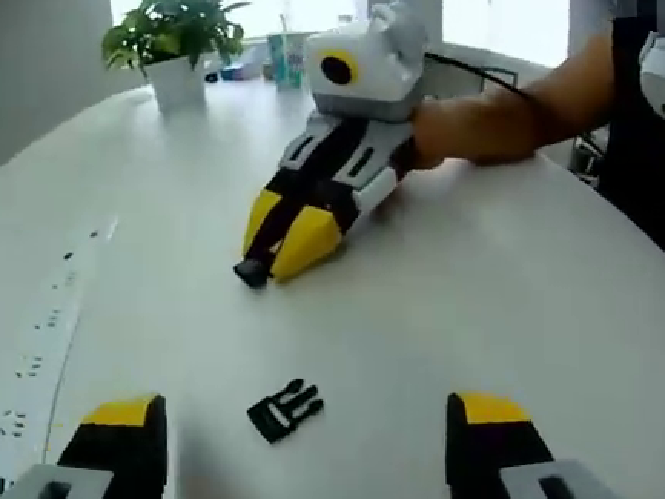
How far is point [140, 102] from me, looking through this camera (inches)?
33 inches
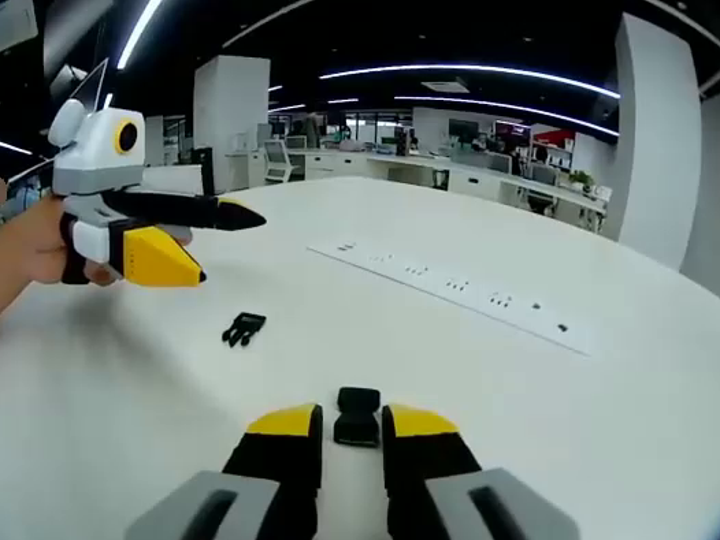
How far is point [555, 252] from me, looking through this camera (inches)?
15 inches
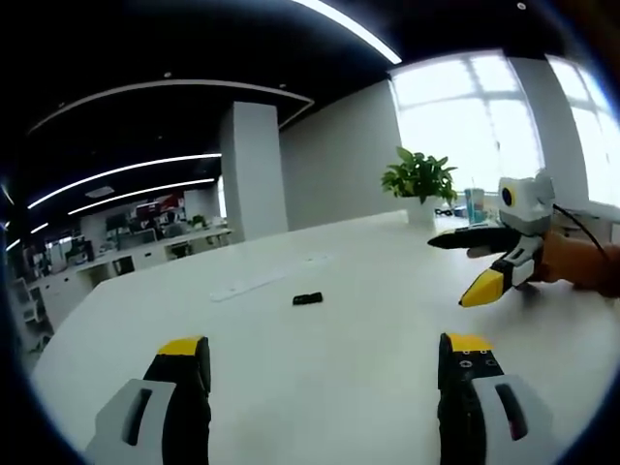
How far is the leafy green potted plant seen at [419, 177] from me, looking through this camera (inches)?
31 inches
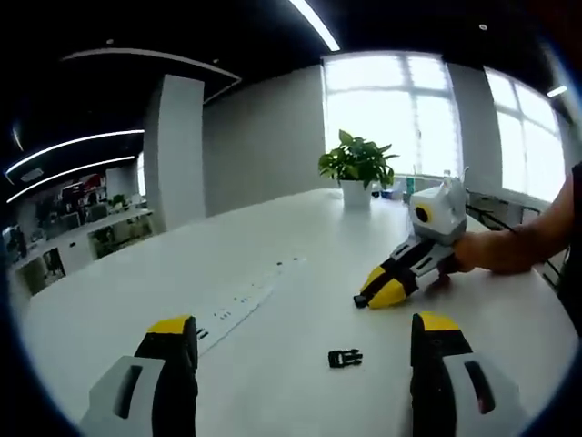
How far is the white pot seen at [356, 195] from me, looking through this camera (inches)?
33 inches
